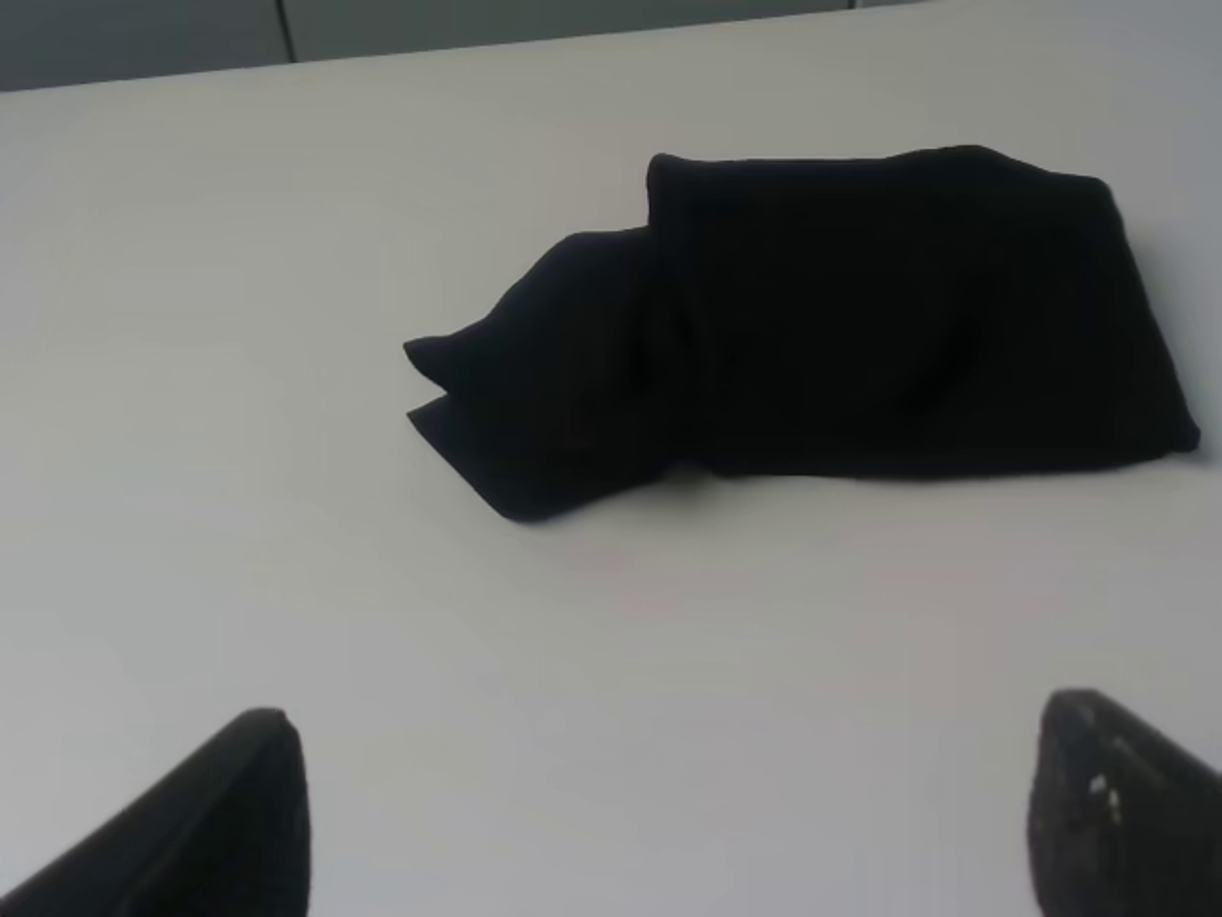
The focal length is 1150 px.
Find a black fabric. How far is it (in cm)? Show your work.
Pixel: (930, 314)
Edges: (410, 355), (1142, 289)
Span in pixels = √((1142 − 410)² + (355 − 289)²) = 735 px
True span ≈ 31.4 cm
Distance from the camera = focal length × true span / span in pixels = 1150 × 31.4 / 735 = 49.1 cm
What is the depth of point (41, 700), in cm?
41.0
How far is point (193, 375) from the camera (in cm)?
50.4
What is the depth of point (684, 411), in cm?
46.4
